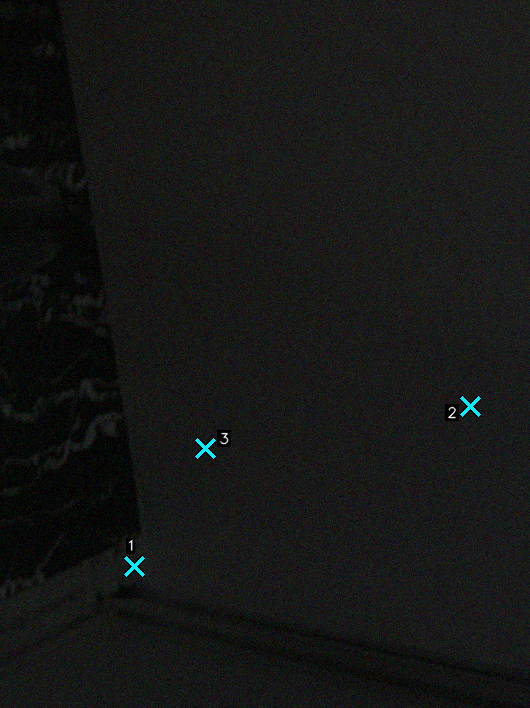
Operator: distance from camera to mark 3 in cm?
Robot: 84.5cm from the camera.
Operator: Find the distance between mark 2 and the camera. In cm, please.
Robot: The camera is 66.9cm from mark 2.
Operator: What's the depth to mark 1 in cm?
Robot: Somewhere near 92.2cm.
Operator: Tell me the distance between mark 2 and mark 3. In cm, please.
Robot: Around 27.5cm.
